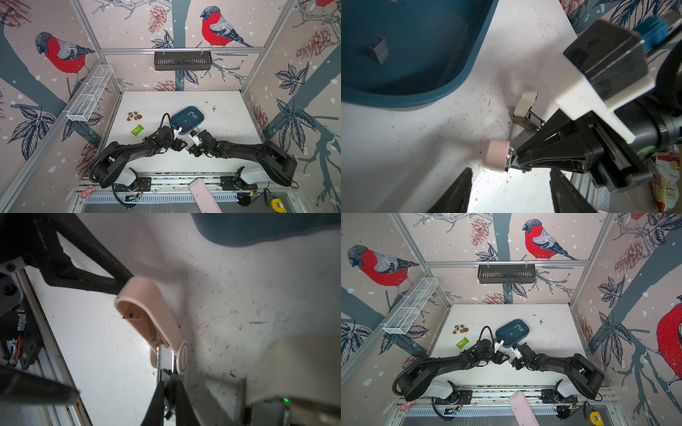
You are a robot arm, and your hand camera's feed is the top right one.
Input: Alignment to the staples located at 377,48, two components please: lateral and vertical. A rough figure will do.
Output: 11 cm left, 8 cm up
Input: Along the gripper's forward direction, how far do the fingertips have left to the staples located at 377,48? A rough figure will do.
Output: 5 cm
